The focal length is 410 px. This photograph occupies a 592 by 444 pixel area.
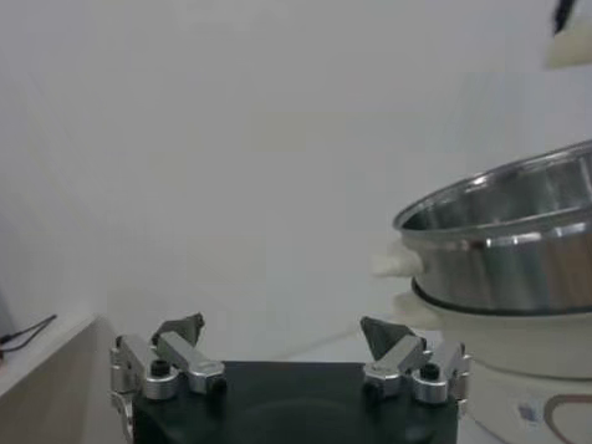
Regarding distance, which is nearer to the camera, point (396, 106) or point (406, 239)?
point (406, 239)

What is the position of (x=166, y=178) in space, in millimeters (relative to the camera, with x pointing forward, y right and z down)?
(697, -226, -75)

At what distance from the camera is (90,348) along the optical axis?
729 mm

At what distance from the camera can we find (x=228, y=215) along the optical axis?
70.9 centimetres

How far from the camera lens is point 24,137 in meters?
0.681

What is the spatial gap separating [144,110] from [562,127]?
0.714m

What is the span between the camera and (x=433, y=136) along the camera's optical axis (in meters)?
0.710

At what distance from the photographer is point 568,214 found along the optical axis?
0.286 m

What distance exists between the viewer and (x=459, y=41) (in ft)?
2.275

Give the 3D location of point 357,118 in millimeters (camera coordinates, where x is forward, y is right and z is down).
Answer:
(699, 102, -174)

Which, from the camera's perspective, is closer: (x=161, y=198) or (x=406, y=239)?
(x=406, y=239)

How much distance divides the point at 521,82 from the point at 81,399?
3.184 ft

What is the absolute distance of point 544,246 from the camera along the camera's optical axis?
29.8 centimetres

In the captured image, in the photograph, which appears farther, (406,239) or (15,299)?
(15,299)

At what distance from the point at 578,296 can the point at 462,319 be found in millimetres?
93

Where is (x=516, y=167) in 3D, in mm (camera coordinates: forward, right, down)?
(526, 273, -68)

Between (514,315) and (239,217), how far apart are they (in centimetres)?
47.6

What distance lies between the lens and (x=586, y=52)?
474 millimetres

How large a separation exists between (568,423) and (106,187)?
69.2 cm

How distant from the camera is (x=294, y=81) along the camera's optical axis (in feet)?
2.249

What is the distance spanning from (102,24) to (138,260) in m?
0.406
